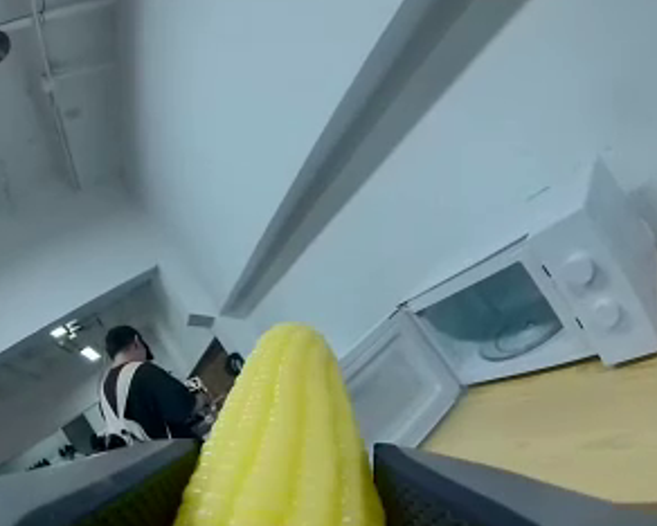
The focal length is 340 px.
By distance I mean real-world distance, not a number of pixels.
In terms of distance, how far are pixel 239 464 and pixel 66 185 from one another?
348.1cm

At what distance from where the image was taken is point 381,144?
1069mm

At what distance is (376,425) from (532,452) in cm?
29.8

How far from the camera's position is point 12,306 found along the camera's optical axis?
1.944 metres

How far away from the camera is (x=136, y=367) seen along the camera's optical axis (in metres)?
1.342

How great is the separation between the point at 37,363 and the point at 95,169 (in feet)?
11.930

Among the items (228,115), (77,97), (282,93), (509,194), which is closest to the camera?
(509,194)

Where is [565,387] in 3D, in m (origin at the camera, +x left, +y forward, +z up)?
(-0.416, 0.512, -0.207)

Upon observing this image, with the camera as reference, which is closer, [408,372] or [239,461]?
[239,461]

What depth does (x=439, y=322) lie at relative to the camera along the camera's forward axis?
32.15 inches

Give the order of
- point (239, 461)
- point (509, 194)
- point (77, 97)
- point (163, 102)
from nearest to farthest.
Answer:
1. point (239, 461)
2. point (509, 194)
3. point (163, 102)
4. point (77, 97)

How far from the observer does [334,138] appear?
3.618ft

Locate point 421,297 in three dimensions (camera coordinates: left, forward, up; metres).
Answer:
(-0.201, 0.722, -0.073)

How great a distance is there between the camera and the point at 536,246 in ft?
1.550

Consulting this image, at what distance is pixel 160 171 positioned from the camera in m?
2.108

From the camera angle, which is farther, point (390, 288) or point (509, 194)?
point (390, 288)

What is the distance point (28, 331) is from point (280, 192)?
2291mm

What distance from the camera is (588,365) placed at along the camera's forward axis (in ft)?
1.685

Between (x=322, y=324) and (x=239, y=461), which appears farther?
(x=322, y=324)

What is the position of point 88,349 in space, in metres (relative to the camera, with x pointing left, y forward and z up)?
(3.679, 4.359, -1.310)

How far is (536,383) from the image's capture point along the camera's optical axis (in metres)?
0.581

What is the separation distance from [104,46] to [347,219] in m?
1.876

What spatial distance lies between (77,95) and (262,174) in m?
1.671
